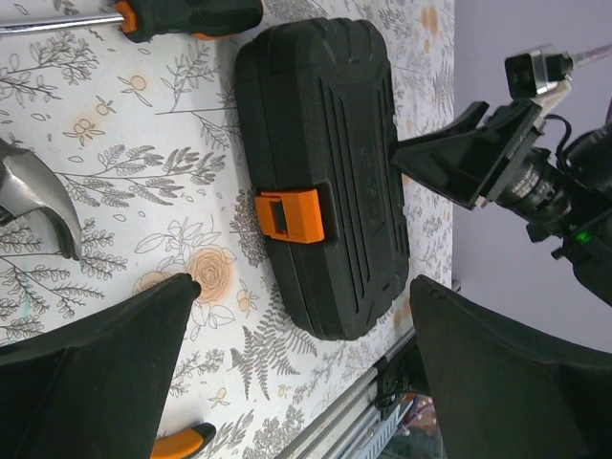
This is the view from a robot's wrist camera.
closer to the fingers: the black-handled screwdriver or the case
the case

